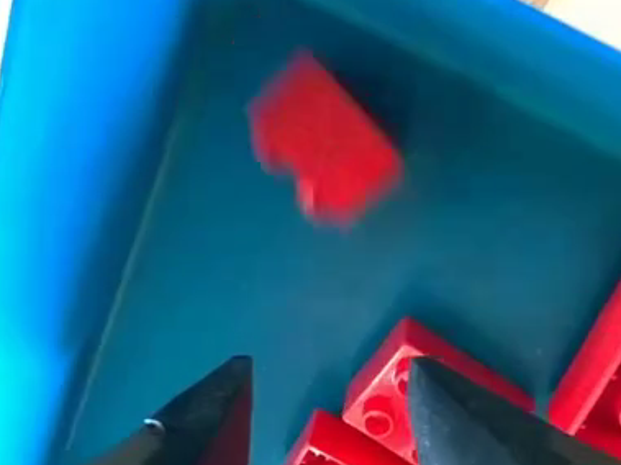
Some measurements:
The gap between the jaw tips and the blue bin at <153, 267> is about 9.2 centimeters.
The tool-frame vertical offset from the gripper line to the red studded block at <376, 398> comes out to 2.6 centimeters down.
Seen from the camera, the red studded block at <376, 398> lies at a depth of 15.3 centimeters.
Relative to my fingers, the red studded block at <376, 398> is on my right.
